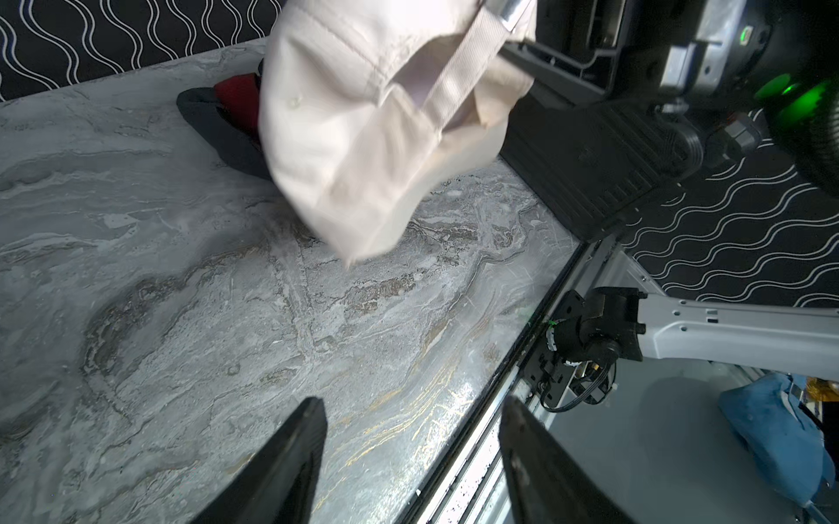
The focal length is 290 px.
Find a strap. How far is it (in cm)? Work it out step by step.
Position in the image: (441, 104)
Opposite edges: (457, 48), (487, 67)
Apparent size = √((487 - 457)² + (67 - 48)²) = 36 px
Physical size ≈ 1.7 cm
Distance from the camera = focal length · physical size / apparent size = 290 · 1.7 / 36 = 13.7 cm
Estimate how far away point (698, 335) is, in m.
0.334
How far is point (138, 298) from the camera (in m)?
0.343
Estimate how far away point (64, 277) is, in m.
0.328
